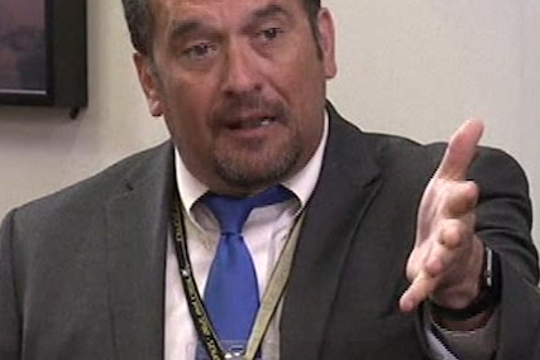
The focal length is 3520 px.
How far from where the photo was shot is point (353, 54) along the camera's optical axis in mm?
5614

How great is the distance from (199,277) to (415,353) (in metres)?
0.34

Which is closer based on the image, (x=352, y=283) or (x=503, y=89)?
(x=352, y=283)

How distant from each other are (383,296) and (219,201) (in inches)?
11.2

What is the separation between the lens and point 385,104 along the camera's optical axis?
18.4 ft

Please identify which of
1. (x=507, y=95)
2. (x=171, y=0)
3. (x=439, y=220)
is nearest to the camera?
(x=439, y=220)

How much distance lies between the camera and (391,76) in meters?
5.57

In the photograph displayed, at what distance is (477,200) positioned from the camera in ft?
13.5

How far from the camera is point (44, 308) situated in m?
4.65

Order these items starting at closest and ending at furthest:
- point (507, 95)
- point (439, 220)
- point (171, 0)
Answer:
point (439, 220)
point (171, 0)
point (507, 95)

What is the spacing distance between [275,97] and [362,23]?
1.21 m

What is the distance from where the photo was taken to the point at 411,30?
5.53 meters

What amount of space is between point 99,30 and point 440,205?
223 centimetres

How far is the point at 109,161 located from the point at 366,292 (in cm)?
166

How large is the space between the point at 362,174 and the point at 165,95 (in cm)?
28

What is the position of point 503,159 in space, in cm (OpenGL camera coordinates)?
(30, 3, -448)

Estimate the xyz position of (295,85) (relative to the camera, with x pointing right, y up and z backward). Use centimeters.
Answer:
(3, 12, -442)

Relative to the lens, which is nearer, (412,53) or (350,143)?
(350,143)

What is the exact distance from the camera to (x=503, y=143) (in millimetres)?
5377

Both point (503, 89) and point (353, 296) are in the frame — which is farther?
point (503, 89)

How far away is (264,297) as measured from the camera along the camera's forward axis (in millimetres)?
4464

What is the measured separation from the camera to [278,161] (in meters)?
4.43

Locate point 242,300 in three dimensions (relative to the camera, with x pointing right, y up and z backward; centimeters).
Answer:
(-4, -15, -449)
